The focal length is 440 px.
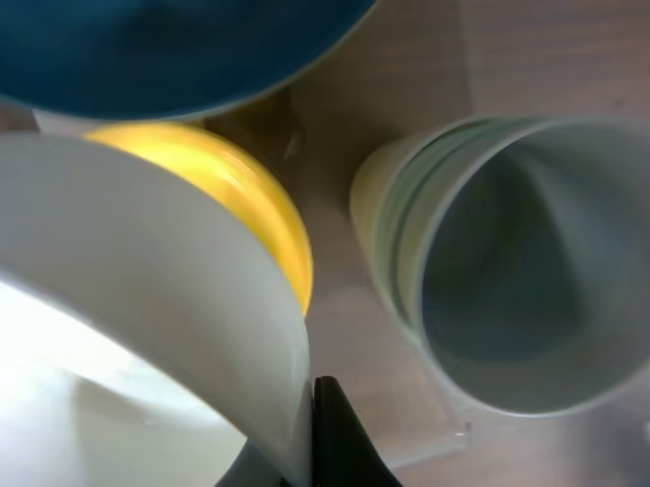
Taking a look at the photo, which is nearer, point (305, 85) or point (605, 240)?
point (605, 240)

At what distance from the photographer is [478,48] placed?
0.225m

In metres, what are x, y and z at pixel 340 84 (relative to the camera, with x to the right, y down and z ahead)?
(0.008, -0.079, 0.219)

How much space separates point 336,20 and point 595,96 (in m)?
0.170

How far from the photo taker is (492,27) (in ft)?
0.734

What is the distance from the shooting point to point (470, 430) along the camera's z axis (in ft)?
0.941

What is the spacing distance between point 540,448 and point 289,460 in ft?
0.995

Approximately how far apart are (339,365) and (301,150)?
127 millimetres

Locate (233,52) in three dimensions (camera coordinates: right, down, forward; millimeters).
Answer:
(-37, -76, 174)

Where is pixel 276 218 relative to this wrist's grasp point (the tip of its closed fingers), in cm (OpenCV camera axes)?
(-1.8, -4.5, 10.3)

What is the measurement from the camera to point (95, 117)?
0.142 metres

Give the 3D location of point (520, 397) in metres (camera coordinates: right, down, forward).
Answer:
(0.061, 0.048, 0.138)

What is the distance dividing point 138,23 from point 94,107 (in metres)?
0.064

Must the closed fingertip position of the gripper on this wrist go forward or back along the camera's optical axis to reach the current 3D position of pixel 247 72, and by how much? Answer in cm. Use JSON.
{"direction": "forward", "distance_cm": 6.2}

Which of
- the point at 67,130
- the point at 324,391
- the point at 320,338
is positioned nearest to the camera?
the point at 324,391

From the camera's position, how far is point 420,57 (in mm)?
222

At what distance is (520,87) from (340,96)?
0.317 feet

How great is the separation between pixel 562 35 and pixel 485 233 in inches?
4.31

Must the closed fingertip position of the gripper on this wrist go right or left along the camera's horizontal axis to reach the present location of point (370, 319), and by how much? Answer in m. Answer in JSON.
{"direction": "right", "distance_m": 0.030}

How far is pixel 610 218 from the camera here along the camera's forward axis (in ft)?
0.538

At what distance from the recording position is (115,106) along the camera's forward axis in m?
0.147

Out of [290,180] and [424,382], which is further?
[424,382]

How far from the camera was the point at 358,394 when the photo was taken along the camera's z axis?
0.877 feet

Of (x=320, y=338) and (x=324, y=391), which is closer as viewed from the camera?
(x=324, y=391)

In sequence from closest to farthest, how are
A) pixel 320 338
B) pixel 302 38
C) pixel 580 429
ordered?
1. pixel 302 38
2. pixel 320 338
3. pixel 580 429

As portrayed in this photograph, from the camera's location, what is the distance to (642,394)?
0.300m

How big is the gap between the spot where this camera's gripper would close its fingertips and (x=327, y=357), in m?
0.166
